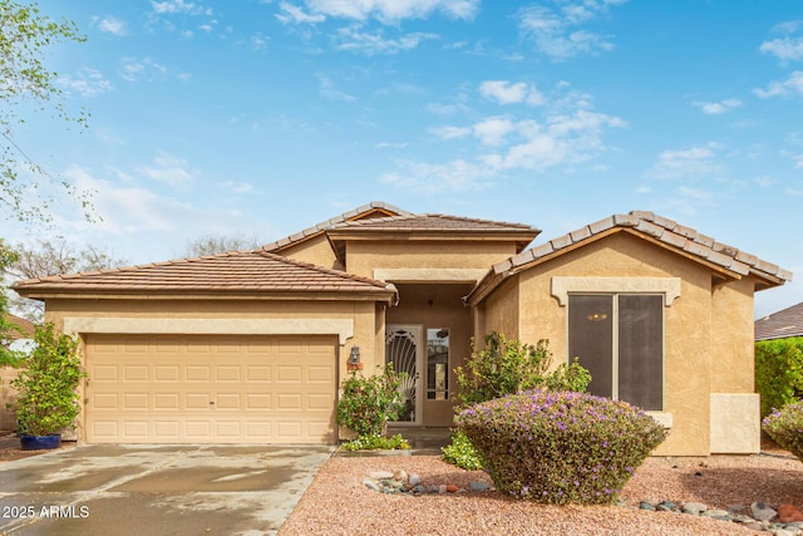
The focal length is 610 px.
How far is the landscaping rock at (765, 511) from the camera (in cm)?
707.0
